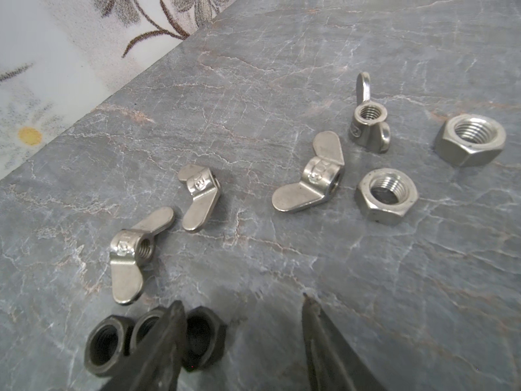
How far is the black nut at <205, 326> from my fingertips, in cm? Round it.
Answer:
Roughly 2cm
